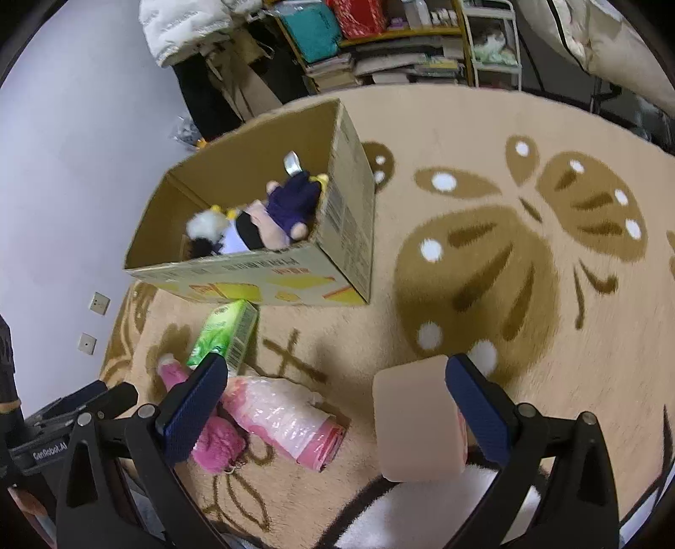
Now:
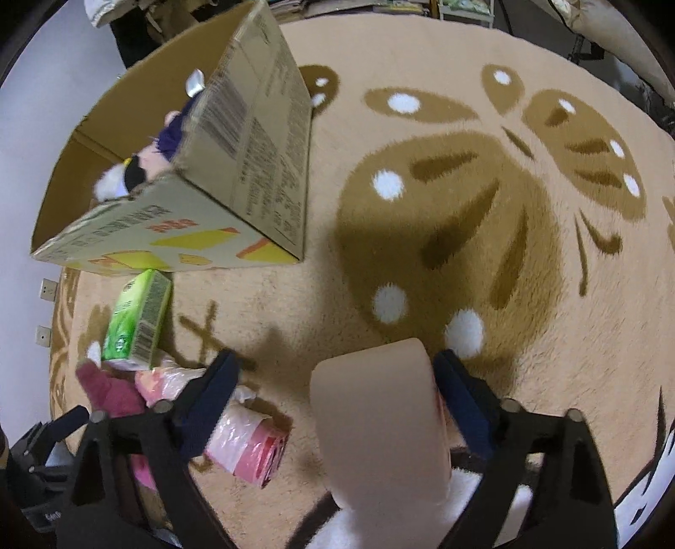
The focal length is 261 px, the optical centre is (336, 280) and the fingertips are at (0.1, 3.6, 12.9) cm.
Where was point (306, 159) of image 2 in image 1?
[372, 228]
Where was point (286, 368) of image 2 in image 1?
[349, 380]
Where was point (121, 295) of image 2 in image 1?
[212, 317]
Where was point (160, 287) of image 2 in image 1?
[250, 315]
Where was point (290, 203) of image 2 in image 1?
[363, 262]
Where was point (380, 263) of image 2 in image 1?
[423, 307]
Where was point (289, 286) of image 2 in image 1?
[357, 321]
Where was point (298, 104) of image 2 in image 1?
[367, 187]
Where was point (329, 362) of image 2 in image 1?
[386, 371]
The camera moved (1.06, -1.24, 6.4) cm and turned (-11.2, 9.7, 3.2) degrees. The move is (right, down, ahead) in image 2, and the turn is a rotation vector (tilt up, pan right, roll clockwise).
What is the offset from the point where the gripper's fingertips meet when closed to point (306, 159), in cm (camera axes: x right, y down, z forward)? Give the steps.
In image 1: (372, 228)
Lens distortion: too large to triangulate
Depth by eye ≈ 16.8 cm
Right of the camera ≈ -2.2 cm
Down from the camera ≈ -8.5 cm
From the fingertips = (right, down, depth) − fingertips = (-2.2, -8.5, 16.8) − (0.1, 3.6, 12.9) = (-2.3, -12.1, 3.9) cm
Between the fingers? no
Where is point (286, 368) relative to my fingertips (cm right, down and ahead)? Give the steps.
In image 1: (349, 380)
Lens distortion: small
Without the rotation = (349, 380) rotated by (11.2, -9.7, -3.2) degrees = (309, 326)
Shift in y = 326 − 368 = -42 px
Pixels from centre = 326 − 280 = 46 px
Depth = (focal length × move down − pixels from centre × move ahead) ÷ shift = (261 × (-1.24) − 46 × 6.4) ÷ (-42) = (-323.64 − 294.4) ÷ (-42) = -618.04 ÷ (-42) = 14.7 cm
Right of the camera ≈ -3.0 cm
Down from the camera ≈ 5.2 cm
From the fingertips = (right, down, depth) − fingertips = (-3.0, 5.2, 14.7) − (0.1, 3.6, 12.9) = (-3.1, 1.6, 1.8) cm
Between the fingers? no
